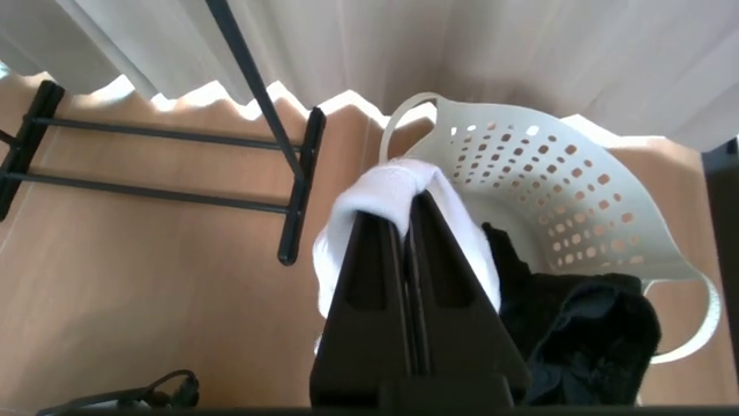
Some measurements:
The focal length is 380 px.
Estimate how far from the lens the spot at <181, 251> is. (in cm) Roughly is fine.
88 cm

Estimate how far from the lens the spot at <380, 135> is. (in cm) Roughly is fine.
97 cm

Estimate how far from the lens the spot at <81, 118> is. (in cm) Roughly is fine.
102 cm

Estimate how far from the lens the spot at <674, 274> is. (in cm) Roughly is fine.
48 cm

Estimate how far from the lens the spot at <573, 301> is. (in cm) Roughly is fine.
46 cm

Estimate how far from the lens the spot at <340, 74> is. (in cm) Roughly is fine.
92 cm

